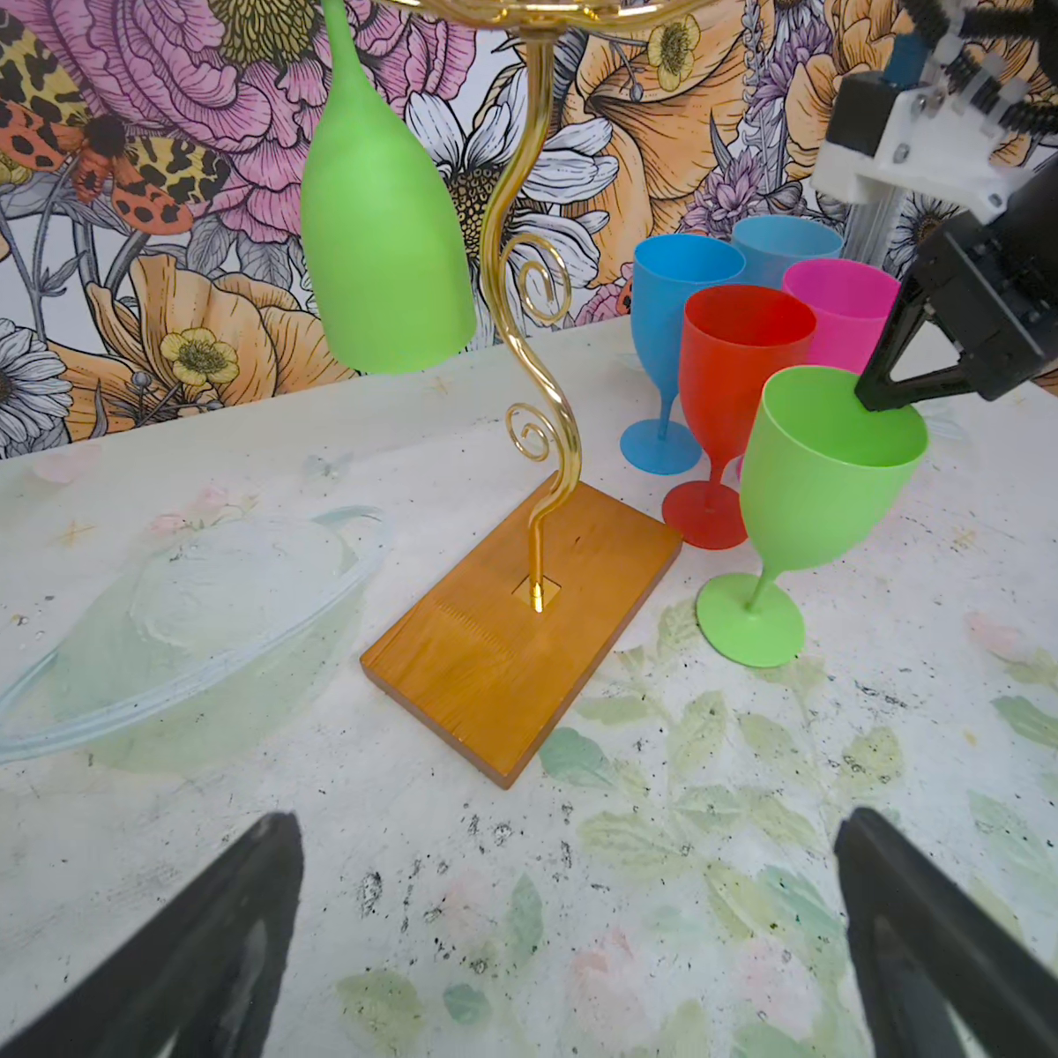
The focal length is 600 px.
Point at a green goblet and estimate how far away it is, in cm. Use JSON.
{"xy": [789, 504], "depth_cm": 30.8}
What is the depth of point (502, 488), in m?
0.511
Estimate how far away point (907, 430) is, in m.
0.312
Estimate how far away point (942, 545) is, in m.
0.473
